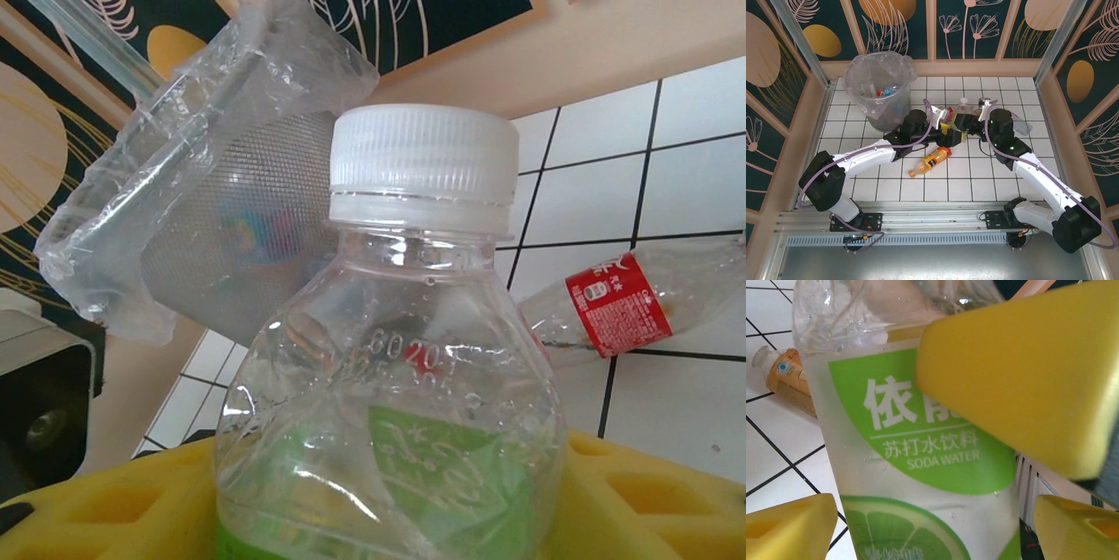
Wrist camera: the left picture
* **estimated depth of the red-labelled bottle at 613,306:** 29.1 cm
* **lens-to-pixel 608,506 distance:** 6.1 cm
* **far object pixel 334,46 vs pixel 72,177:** pixel 72,177
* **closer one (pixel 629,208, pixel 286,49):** pixel 286,49
